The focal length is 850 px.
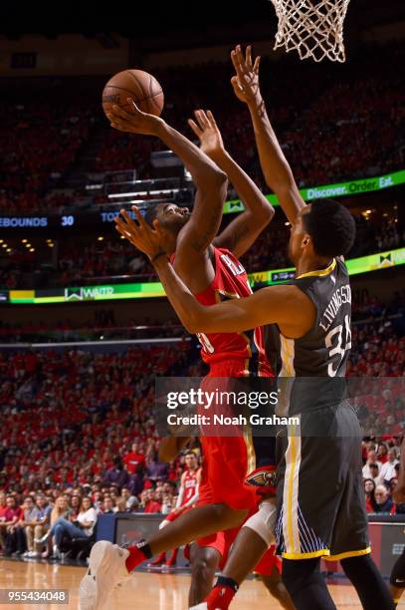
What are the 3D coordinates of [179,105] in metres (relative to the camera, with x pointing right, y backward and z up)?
(-0.77, -28.72, 6.74)

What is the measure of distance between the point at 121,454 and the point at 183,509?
8.53m

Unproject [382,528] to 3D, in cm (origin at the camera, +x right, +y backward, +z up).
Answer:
(191, -900, -236)

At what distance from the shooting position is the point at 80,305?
27312mm

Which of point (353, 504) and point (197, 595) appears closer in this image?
point (353, 504)

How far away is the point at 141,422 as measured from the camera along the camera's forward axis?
66.5 feet

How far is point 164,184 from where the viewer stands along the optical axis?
2423 cm

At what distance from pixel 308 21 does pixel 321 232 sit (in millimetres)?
3320

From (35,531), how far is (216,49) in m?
20.3

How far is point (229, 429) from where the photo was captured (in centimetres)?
427

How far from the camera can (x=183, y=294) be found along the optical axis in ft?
11.2

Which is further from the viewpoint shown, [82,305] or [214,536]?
[82,305]

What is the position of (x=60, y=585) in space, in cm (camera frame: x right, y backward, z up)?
(-147, -879, -290)

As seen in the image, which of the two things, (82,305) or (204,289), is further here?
(82,305)

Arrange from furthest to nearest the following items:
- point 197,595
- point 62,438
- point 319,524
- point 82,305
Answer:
point 82,305, point 62,438, point 197,595, point 319,524

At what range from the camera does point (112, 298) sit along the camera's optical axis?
84.6 feet

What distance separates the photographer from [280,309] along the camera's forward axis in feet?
10.8

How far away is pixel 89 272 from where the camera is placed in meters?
26.8

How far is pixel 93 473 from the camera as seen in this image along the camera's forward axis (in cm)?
1752

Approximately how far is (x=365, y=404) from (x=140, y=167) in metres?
15.2

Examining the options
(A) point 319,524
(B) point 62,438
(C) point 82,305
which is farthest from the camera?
(C) point 82,305

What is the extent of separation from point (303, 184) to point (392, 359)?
7.14 metres

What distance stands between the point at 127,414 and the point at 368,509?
38.8 ft
